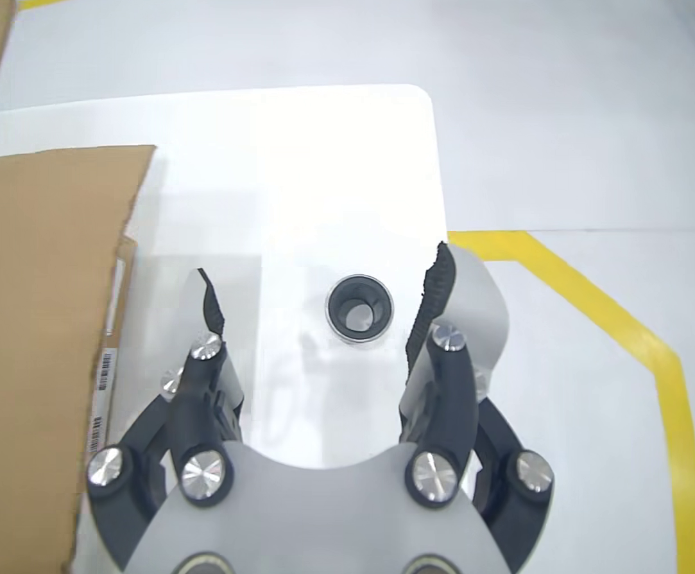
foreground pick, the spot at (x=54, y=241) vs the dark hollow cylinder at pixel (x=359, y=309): The spot at (x=54, y=241)
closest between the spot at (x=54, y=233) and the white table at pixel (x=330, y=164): The spot at (x=54, y=233)
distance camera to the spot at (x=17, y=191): 14.4 centimetres
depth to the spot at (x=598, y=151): 102.4 centimetres
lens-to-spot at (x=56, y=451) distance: 11.5 centimetres
